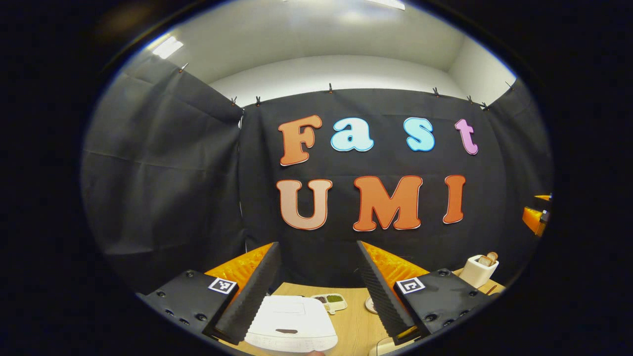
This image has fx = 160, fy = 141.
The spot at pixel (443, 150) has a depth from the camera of 65 centimetres.
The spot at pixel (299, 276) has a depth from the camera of 82 centimetres.
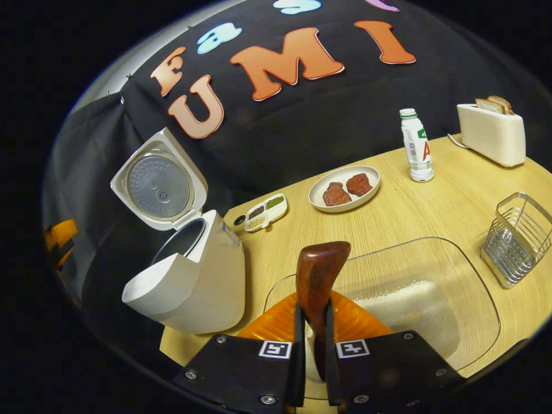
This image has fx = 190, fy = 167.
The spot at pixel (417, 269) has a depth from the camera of 19 centimetres.
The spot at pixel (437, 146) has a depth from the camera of 39 centimetres.
